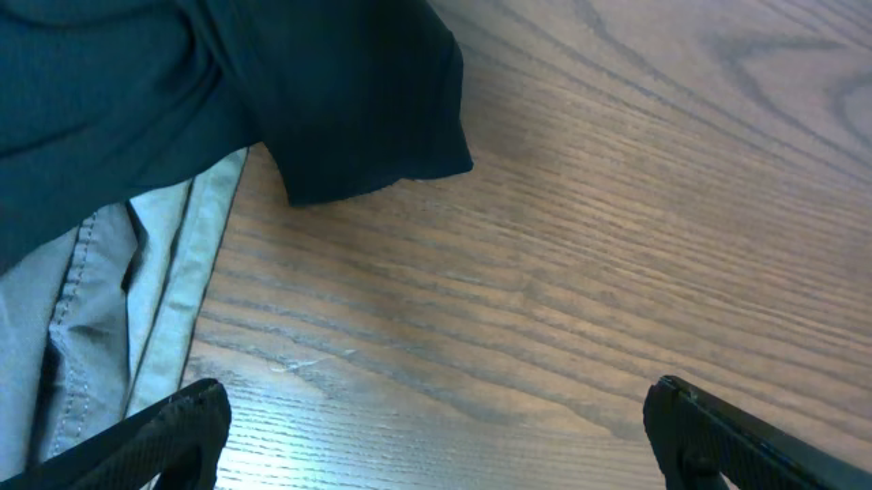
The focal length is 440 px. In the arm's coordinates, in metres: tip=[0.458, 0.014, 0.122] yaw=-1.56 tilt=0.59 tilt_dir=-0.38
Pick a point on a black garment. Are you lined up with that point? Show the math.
Black garment: at (150, 83)
Going straight down, the gripper lands at: (371, 334)
Offset right in the picture ≈ -0.093 m
Offset up in the picture ≈ 0.101 m
Picture right, in the arm's axes = (cos(yaw), sin(yaw)) = (cos(-1.56), sin(-1.56)) = (0.011, -1.000)
Picture up, in the arm's axes = (-sin(yaw), cos(yaw)) = (1.000, 0.011)
Move = offset right × picture right + offset up × picture up = -0.093 × (0.011, -1.000) + 0.101 × (1.000, 0.011) = (0.100, 0.094) m
Goal = tip + move = (0.458, 0.014) + (0.100, 0.094) = (0.558, 0.108) m
Distance to move = √(0.100² + 0.094²) = 0.137 m
Lined up (within 0.02 m)? 0.137 ≥ 0.02, so no
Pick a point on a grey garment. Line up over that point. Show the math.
Grey garment: at (79, 335)
Going straight down, the gripper lands at: (371, 334)
Offset right in the picture ≈ -0.114 m
Offset up in the picture ≈ 0.004 m
Picture right, in the arm's axes = (cos(yaw), sin(yaw)) = (cos(-1.56), sin(-1.56)) = (0.011, -1.000)
Picture up, in the arm's axes = (-sin(yaw), cos(yaw)) = (1.000, 0.011)
Move = offset right × picture right + offset up × picture up = -0.114 × (0.011, -1.000) + 0.004 × (1.000, 0.011) = (0.003, 0.114) m
Goal = tip + move = (0.458, 0.014) + (0.003, 0.114) = (0.461, 0.128) m
Distance to move = √(0.003² + 0.114²) = 0.114 m
Lined up before the move (within 0.02 m)? 0.114 ≥ 0.02, so no
